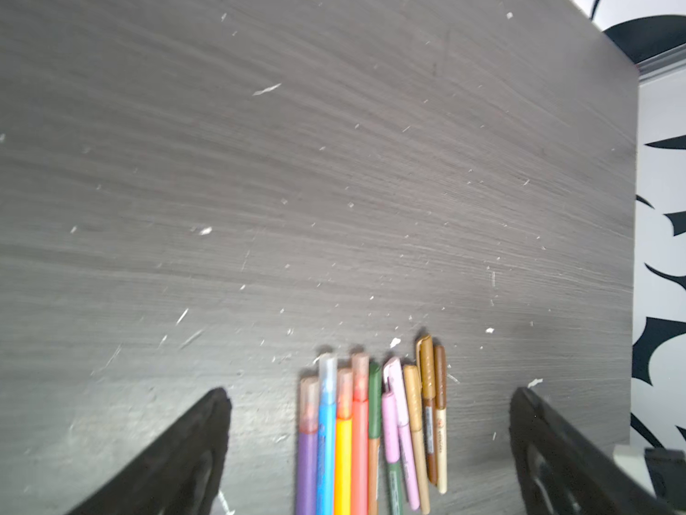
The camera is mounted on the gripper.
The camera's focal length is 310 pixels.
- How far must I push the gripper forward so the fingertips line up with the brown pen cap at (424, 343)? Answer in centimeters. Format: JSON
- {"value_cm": 16.5}
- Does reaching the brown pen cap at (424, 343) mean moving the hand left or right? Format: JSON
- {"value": "right"}
